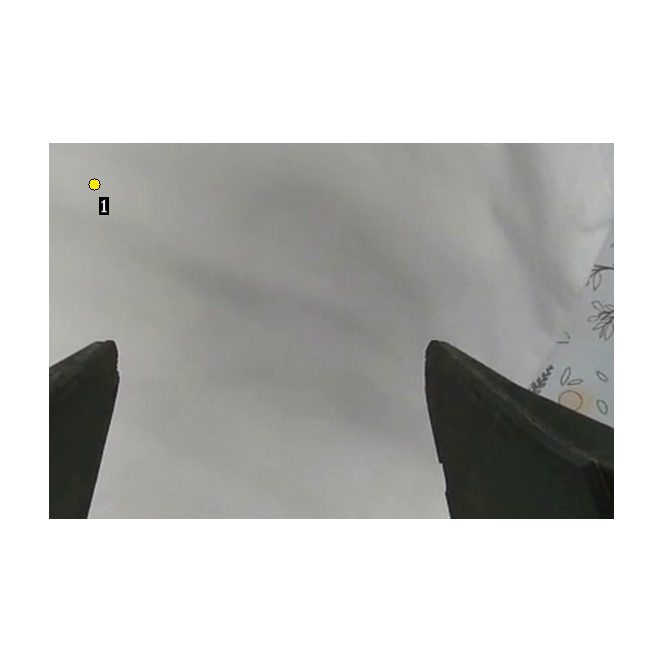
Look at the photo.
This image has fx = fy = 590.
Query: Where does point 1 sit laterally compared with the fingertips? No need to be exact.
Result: left by 7 centimeters
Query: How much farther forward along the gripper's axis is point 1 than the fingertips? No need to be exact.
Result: 11 centimeters
